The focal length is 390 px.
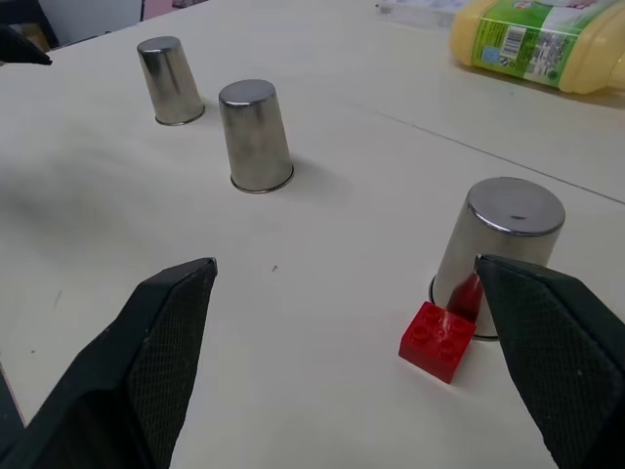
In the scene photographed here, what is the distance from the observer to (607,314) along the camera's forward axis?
67 mm

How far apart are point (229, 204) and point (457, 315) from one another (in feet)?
0.648

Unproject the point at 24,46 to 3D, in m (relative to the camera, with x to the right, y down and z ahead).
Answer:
(-0.210, -0.141, 0.284)

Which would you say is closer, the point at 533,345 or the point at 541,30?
the point at 533,345

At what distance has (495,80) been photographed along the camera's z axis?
0.446m

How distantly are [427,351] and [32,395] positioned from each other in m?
0.223

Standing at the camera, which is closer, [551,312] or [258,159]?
[551,312]

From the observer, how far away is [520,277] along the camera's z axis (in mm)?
83

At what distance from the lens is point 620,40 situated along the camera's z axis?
352 mm

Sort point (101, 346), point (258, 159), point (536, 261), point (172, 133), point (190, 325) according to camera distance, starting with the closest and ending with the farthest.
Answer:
point (101, 346) → point (190, 325) → point (536, 261) → point (258, 159) → point (172, 133)

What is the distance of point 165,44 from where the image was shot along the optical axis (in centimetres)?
39.5

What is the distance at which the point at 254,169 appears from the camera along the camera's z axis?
1.039 feet

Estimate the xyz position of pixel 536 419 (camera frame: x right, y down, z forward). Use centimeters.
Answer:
(4.6, 3.7, 7.5)

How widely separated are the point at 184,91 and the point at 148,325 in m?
0.406

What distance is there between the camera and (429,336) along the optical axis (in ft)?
0.646

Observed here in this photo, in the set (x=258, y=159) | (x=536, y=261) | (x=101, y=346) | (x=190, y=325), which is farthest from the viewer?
(x=258, y=159)

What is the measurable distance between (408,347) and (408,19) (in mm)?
578

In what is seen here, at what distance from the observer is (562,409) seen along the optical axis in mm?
68

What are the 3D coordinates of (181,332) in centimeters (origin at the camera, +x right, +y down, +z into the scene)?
(-2.5, 1.9, 7.6)

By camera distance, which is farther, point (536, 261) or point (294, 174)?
point (294, 174)

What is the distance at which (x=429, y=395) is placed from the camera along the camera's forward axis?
0.189 metres

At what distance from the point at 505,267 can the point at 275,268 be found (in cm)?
18.8

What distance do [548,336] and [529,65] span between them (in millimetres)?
435
